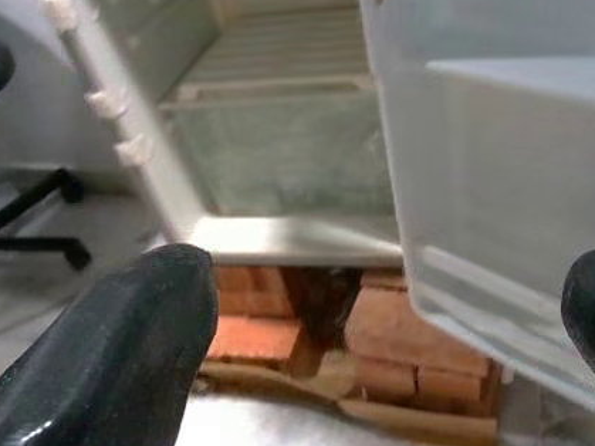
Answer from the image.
pixel x=162, y=291 z-depth: 0.08 m
measured depth of pixel x=199, y=127: 0.86 m
pixel x=172, y=262 depth from viewpoint: 0.09 m
pixel x=582, y=300 camera distance: 0.09 m
pixel x=396, y=439 vs pixel x=181, y=385 nearer camera: Pixel x=181, y=385
